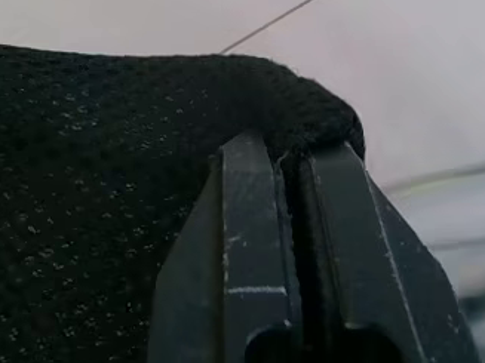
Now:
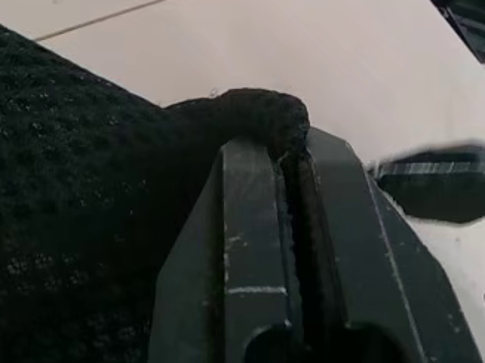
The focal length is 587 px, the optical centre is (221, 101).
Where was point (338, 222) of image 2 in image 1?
on the gripper
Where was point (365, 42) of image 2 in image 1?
[481, 25]
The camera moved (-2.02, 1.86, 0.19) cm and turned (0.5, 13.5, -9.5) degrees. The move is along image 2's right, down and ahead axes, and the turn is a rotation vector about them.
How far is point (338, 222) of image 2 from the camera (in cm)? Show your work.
Same point in image 1: it moves with the camera, so can't triangulate
Depth ≈ 6.7 cm
